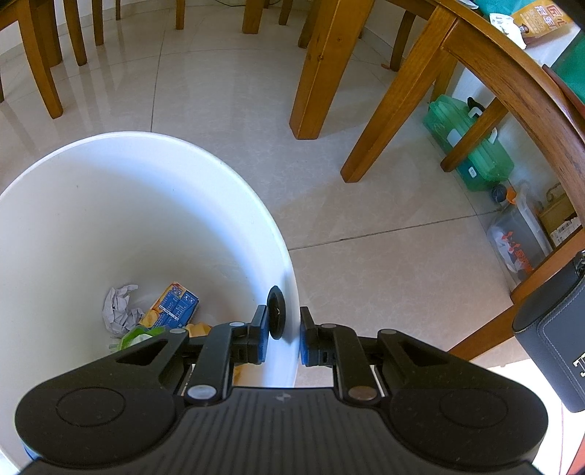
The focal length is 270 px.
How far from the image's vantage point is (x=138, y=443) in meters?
0.04

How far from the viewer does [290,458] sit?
38mm

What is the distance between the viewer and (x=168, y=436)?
0.04 m

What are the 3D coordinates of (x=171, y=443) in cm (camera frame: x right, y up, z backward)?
(-2.5, -3.7, -3.8)

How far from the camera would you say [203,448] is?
3.8 cm

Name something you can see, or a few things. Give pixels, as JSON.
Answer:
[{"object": "blue-orange box", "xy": [173, 304]}, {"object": "clear container", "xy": [519, 241]}, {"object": "white bin", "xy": [147, 220]}, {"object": "green wrapper", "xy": [140, 336]}, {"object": "green plastic case", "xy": [491, 161]}]

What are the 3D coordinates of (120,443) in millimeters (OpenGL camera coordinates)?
(-34, -38, -33)

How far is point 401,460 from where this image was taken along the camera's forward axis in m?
0.04

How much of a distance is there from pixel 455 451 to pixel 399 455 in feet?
0.04

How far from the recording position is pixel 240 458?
37mm

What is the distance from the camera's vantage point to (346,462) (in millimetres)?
37

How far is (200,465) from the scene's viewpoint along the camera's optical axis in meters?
0.03
